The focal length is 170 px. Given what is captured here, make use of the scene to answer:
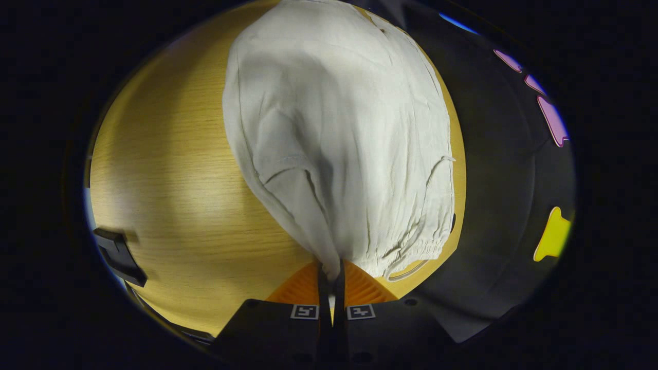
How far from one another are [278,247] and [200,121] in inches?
5.17

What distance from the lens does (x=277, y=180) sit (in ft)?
0.363

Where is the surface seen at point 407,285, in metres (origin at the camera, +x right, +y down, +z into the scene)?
(0.153, 0.215, 0.244)

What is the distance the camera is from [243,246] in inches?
4.30

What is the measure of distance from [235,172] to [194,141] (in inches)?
1.78

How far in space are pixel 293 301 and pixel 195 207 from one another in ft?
0.317

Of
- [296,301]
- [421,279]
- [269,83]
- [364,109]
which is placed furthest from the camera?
[421,279]

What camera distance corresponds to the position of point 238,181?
10.6 centimetres

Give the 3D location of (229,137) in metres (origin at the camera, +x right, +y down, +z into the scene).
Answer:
(-0.071, -0.041, 0.096)

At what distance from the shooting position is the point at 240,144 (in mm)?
99

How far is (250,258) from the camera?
11.2cm

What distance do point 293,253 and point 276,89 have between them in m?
0.155

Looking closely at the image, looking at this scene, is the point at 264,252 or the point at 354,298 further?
the point at 264,252

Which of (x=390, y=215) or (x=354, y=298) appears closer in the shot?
(x=354, y=298)

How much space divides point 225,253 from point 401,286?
0.936ft

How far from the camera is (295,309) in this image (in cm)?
5.4

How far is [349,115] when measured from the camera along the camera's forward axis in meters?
0.144

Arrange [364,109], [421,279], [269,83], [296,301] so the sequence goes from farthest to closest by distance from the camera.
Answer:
[421,279] > [364,109] > [269,83] > [296,301]

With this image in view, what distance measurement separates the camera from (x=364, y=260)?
0.160 metres

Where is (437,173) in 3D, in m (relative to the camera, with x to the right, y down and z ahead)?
(0.182, -0.029, 0.234)

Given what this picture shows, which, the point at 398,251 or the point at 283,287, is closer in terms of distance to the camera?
the point at 283,287

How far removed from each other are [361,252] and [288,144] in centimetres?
13.4

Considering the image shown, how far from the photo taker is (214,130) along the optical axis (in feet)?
0.301
